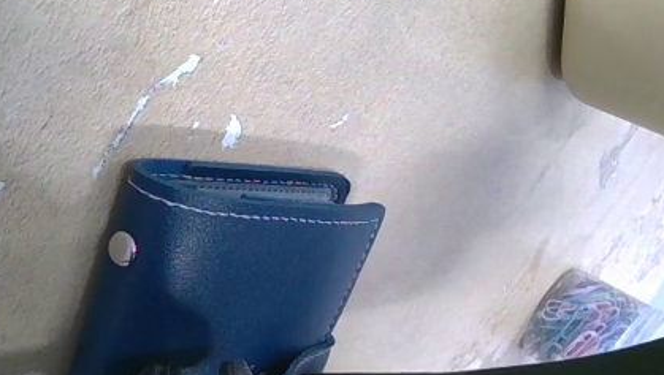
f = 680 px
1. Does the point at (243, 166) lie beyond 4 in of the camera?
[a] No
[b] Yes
b
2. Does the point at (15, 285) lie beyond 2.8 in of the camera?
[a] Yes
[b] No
a
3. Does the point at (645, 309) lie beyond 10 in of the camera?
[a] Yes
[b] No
a
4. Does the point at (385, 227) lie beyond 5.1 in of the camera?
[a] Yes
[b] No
a
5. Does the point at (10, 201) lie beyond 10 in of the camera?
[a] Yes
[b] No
b
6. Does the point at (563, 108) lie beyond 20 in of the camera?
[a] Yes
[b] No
b
